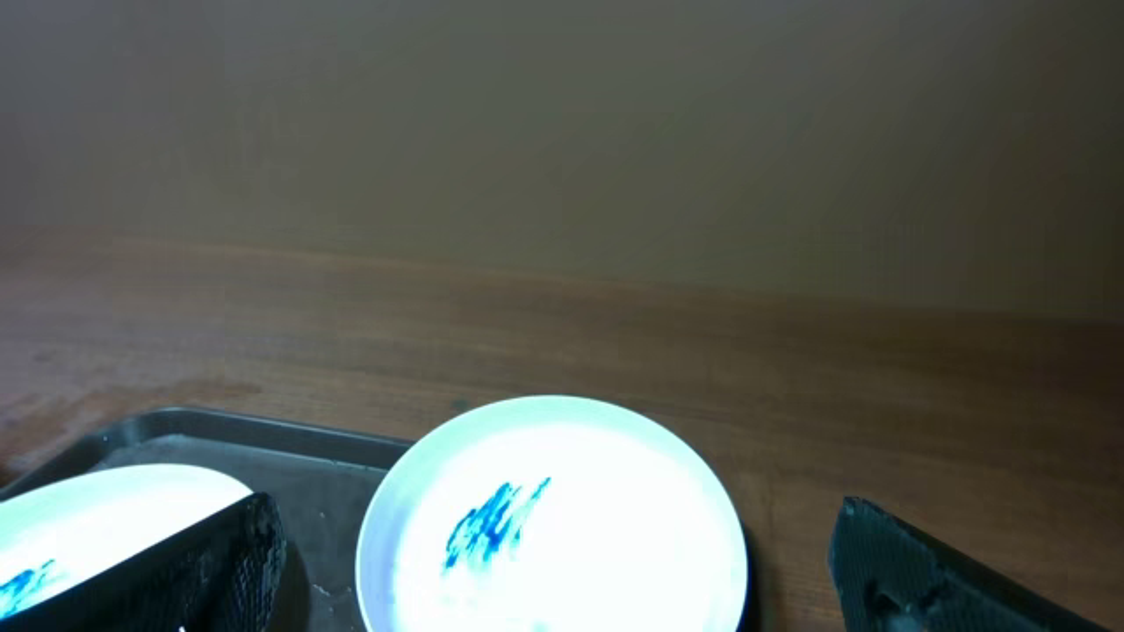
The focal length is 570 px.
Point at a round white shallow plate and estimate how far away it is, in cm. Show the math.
Location: (552, 524)
Edge pixels: (367, 514), (734, 514)
Span in pixels = 734 - 367 = 367 px
Actual span ≈ 18.6 cm
Distance from the camera = focal length * actual span / span in pixels = 570 * 18.6 / 367 = 28.9 cm
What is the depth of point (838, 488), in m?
0.355
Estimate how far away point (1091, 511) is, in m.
0.345
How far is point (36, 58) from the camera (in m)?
0.610
